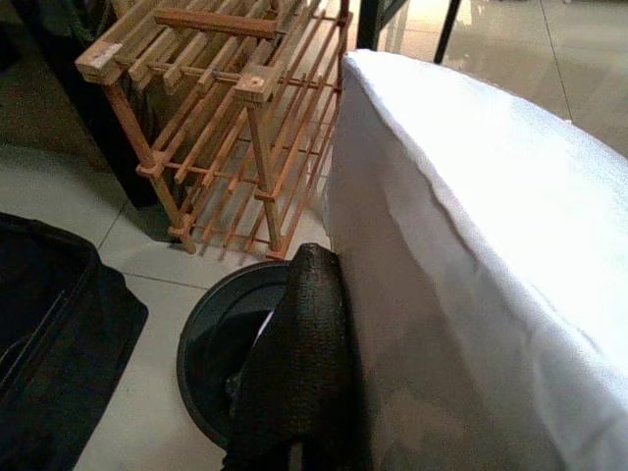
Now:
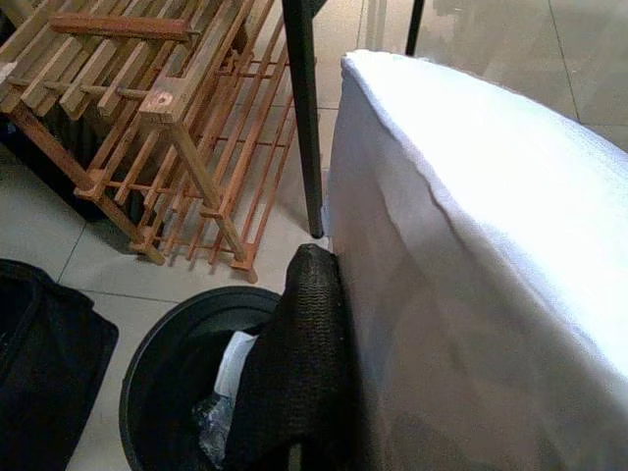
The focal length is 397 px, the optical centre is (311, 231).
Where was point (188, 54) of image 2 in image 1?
[271, 51]
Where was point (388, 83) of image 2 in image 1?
on the gripper
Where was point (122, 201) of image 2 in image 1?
[180, 181]
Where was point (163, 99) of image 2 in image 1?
[255, 81]
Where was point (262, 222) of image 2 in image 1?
[294, 218]
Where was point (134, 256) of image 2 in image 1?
[167, 244]
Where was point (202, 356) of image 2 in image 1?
[240, 331]
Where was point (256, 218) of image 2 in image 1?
[285, 217]
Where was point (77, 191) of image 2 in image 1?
[139, 168]
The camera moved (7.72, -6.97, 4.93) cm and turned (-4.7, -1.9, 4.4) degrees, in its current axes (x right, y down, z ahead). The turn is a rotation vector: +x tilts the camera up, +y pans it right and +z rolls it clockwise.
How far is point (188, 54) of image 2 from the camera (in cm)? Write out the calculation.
Same point in image 1: (271, 51)
Lens distortion: small
Without the rotation = (271, 51) rotated by (4.7, 1.9, -4.4) degrees = (267, 14)
Shift in x = 267 − 188 = 79 px
Pixels from centre = 267 − 311 = -44 px
Depth = (focal length × move right − pixels from centre × move ahead) ÷ shift = (397 × 7.72 − (-44) × 4.93) ÷ 79 = (3064.84 − (-216.92)) ÷ 79 = 3281.76 ÷ 79 = 41.5 cm
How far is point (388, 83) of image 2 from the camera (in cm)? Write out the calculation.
Same point in image 1: it moves with the camera, so can't triangulate
Depth ≈ 7.3 cm
